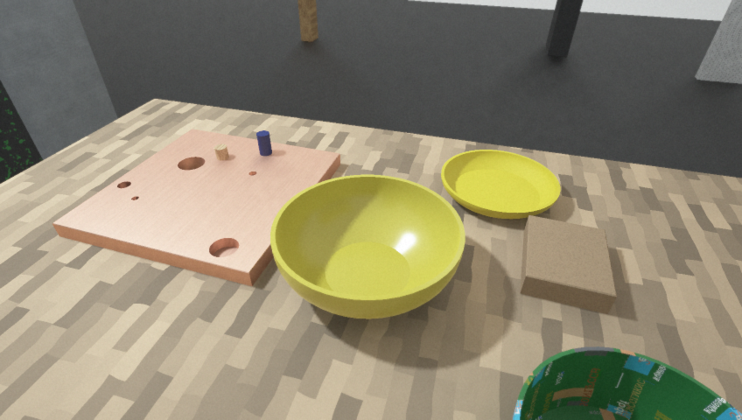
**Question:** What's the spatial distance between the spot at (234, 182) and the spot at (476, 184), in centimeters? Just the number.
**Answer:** 23

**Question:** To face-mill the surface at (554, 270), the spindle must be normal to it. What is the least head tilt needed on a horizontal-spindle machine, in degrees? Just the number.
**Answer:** 90

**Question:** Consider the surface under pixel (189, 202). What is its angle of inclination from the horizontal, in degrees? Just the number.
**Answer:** 0

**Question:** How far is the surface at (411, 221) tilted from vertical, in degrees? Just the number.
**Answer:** 43

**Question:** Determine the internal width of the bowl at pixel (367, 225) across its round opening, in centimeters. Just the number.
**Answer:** 13

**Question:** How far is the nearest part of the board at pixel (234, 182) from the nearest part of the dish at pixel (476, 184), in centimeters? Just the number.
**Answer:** 11

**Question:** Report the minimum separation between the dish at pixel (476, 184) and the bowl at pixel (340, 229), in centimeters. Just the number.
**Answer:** 5

